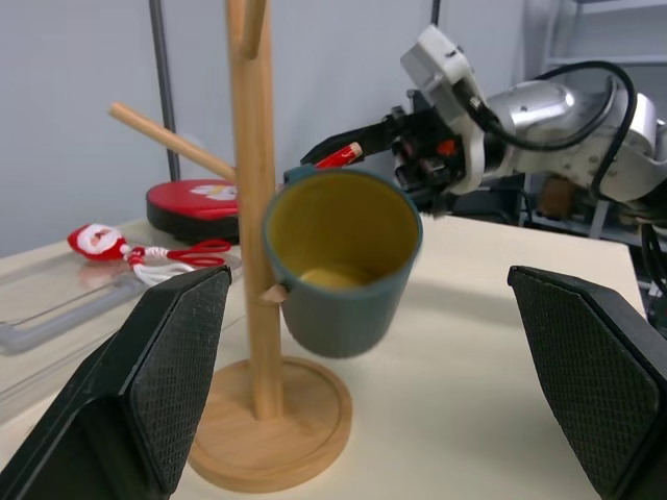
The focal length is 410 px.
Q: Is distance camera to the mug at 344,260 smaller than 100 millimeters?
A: No.
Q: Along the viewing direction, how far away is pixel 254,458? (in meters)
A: ~0.262 meters.
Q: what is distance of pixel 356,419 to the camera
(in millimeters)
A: ~309 millimeters.
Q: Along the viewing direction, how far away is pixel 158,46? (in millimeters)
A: ~926 millimeters.
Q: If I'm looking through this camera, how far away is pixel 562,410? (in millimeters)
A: ~77 millimeters.
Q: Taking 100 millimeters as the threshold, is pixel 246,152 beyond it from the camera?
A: Yes.
